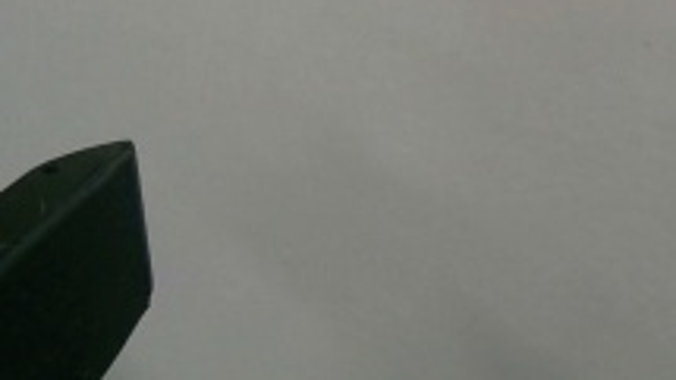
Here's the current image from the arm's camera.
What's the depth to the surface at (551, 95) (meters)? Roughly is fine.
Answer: 0.19 m
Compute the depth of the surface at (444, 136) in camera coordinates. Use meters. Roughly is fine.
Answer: 0.19 m
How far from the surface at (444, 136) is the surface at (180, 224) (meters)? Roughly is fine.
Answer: 0.08 m
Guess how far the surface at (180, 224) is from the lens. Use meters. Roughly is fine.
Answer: 0.20 m
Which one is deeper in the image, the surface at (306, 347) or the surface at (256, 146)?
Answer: the surface at (256, 146)
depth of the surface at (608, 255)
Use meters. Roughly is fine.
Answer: 0.17 m
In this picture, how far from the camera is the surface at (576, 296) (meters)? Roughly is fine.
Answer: 0.17 m
